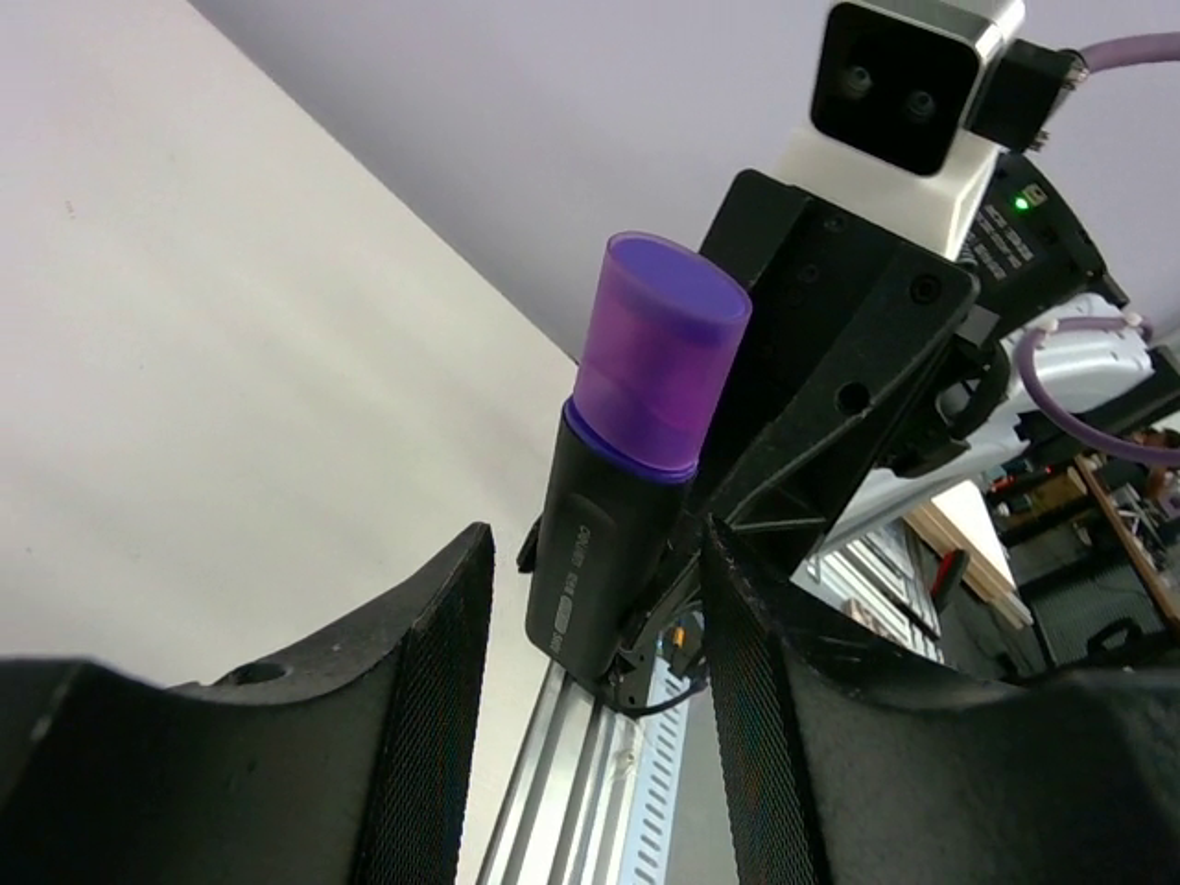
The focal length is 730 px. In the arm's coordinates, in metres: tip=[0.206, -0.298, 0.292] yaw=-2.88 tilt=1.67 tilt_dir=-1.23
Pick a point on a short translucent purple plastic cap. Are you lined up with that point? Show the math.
Short translucent purple plastic cap: at (670, 318)
Spot straight below the gripper: (556, 564)
Error right in the picture ≈ -0.028 m, after correcting for the viewing angle (in raw pixels, the point is right of the landing spot)
Error up in the picture ≈ -0.007 m, after correcting for the viewing angle (in raw pixels, the point is above the landing spot)
Picture right, in the arm's axes = (cos(yaw), sin(yaw)) = (cos(-2.88), sin(-2.88)) = (-0.966, -0.259)
Picture up, in the arm's axes = (-sin(yaw), cos(yaw)) = (0.259, -0.966)
Move = error right · picture right + error up · picture up = -0.028 · (-0.966, -0.259) + (-0.007) · (0.259, -0.966) = (0.025, 0.014) m
Target = tip + move = (0.206, -0.298) + (0.025, 0.014) = (0.231, -0.284) m
Distance to move = √(0.025² + 0.014²) = 0.029 m
Lined up (within 0.02 m)? 0.029 ≥ 0.02, so no
